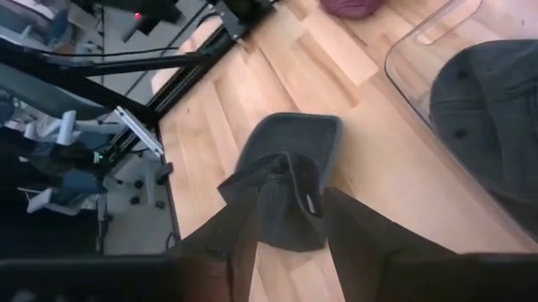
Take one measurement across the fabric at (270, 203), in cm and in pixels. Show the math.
Actual size ≈ 14.0 cm
Edges: (265, 156), (275, 247)
Size in pixels = √((275 − 265)² + (247 − 156)²) = 92 px
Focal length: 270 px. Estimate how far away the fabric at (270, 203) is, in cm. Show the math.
Distance = focal length × actual size ÷ size in pixels = 270 × 14.0 ÷ 92 = 41.1 cm
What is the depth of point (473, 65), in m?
0.225
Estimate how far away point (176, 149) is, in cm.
64.5
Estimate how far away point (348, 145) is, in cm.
39.9
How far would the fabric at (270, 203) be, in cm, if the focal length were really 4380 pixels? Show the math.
Distance = focal length × actual size ÷ size in pixels = 4380 × 14.0 ÷ 92 = 666.5 cm
